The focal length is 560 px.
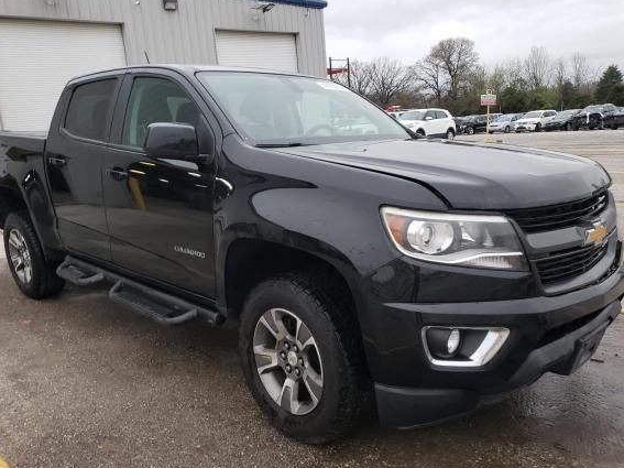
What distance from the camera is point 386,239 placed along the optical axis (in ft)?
7.20

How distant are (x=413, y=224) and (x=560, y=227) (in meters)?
0.68

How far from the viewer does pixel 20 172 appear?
4.84 meters

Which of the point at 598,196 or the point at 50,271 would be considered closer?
the point at 598,196

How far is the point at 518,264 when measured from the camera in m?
2.15

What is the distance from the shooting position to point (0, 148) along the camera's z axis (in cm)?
506

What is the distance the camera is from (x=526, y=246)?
218cm

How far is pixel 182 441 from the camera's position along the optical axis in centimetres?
283

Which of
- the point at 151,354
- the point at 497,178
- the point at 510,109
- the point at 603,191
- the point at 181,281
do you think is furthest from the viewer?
the point at 510,109

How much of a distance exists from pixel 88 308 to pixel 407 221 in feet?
12.3

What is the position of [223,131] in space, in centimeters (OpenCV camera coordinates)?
(-47, -54, 297)

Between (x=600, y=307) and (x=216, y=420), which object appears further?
(x=216, y=420)

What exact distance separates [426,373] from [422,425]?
0.80ft

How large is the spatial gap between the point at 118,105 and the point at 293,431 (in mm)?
2497

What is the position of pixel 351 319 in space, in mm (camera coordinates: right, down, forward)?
(176, 382, 2484)

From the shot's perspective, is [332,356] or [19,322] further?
[19,322]

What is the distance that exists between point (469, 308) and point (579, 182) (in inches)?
35.0

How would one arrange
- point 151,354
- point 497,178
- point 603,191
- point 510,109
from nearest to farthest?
point 497,178 → point 603,191 → point 151,354 → point 510,109

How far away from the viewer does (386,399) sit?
2.28 m

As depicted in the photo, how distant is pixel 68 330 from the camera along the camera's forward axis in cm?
445

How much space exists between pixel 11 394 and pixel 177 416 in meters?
1.13

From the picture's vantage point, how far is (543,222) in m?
2.30

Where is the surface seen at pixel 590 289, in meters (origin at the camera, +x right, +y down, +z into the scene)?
(1.19, 0.24, 2.40)
